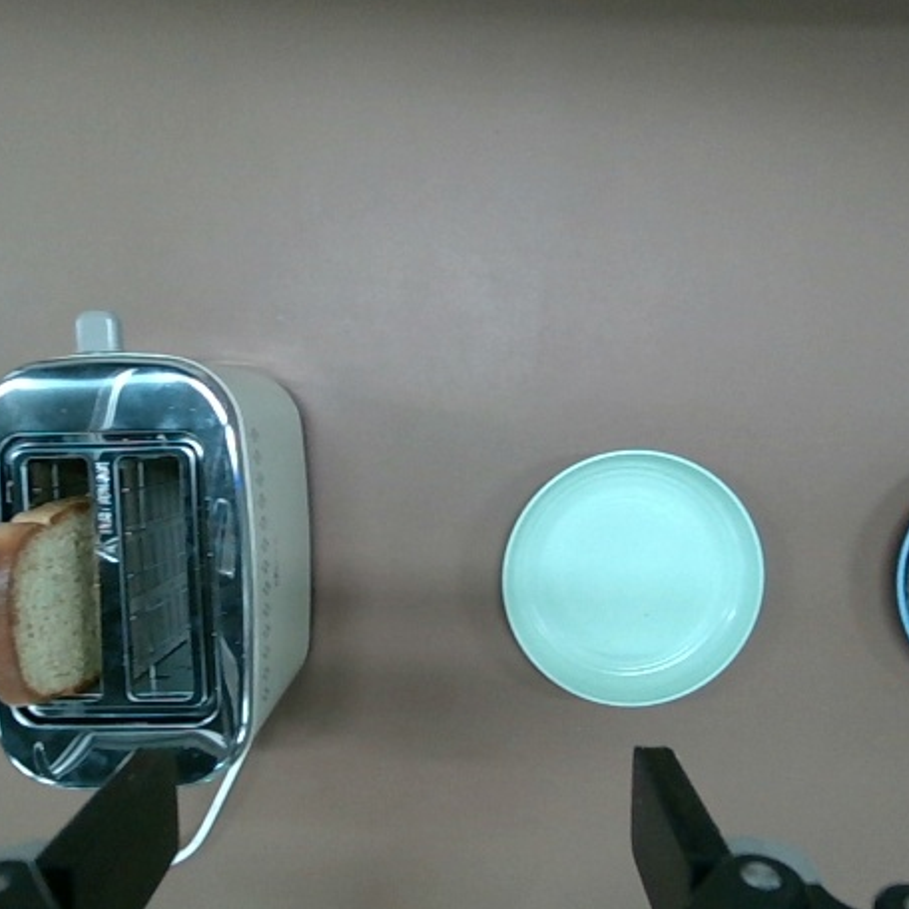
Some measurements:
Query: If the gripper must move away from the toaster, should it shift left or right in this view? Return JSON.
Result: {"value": "right"}
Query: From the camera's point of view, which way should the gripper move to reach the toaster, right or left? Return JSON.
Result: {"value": "left"}
